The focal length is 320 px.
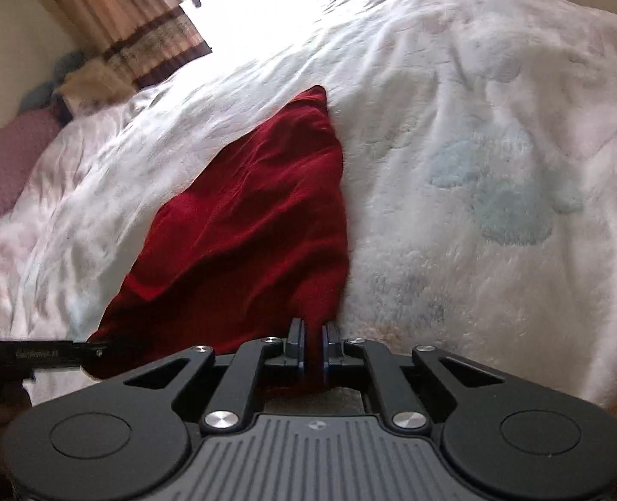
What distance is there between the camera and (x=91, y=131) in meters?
1.07

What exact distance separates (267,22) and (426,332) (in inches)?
106.80

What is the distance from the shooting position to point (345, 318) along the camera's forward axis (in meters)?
0.16

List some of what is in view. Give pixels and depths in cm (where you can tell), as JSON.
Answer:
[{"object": "blanket", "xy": [486, 179], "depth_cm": 18.3}, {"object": "purple pillow", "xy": [7, 162]}]

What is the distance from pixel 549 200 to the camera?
15.6cm

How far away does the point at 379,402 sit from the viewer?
6.3 cm

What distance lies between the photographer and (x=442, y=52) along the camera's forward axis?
0.37m

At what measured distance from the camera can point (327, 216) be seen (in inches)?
7.99

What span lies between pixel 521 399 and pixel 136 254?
16.13 inches

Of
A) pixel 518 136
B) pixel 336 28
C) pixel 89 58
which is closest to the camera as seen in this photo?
pixel 518 136

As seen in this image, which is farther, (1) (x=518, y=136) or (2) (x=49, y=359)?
(1) (x=518, y=136)

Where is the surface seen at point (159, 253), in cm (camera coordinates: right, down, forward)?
(-12.9, 0.2, 25.7)

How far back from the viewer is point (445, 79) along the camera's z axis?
0.31 meters

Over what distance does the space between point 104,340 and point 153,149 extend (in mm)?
555

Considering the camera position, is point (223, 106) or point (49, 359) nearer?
point (49, 359)

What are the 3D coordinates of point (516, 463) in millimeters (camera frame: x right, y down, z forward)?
(36, 37, 38)

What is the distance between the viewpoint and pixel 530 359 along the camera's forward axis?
107mm

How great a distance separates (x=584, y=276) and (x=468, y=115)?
186mm
